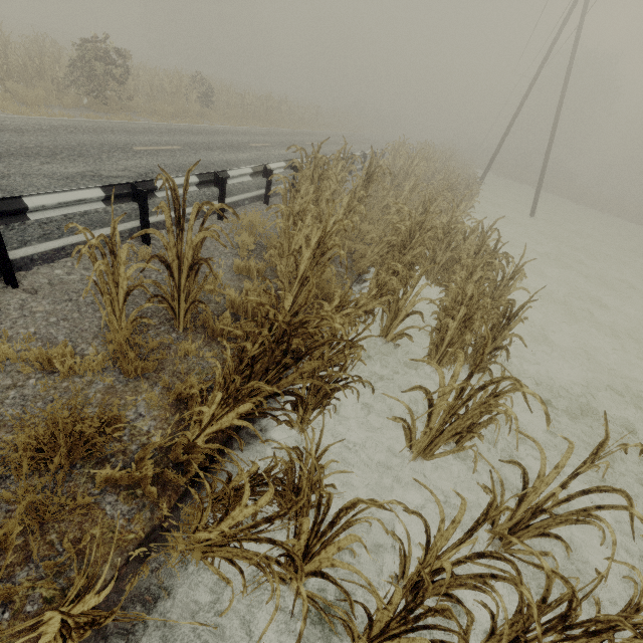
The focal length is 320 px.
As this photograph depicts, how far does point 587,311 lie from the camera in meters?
10.1

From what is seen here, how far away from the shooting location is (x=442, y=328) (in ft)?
16.7

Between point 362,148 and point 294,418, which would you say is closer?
point 294,418

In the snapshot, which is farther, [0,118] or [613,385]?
[0,118]

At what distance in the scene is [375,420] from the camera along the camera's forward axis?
14.1ft

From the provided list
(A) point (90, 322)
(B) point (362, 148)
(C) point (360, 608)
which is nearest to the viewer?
(C) point (360, 608)

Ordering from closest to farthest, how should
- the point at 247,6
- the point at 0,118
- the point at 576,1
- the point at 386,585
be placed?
the point at 386,585 → the point at 0,118 → the point at 576,1 → the point at 247,6

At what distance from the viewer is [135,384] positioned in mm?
3273

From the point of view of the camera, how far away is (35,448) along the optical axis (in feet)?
7.93

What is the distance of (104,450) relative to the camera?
2664 mm

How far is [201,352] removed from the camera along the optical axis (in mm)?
3742

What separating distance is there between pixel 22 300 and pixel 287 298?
11.1ft

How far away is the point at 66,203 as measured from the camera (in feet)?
14.0

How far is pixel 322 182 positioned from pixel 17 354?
17.2ft

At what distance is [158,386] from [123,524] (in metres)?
1.27

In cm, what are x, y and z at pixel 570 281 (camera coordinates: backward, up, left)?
(-1230, 152, -952)

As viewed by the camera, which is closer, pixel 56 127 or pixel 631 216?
pixel 56 127

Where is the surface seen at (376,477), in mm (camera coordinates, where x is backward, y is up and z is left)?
(-3648, -1773, -621)

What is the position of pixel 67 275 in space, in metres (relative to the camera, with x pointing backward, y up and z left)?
(-4.35, 0.62, 3.43)
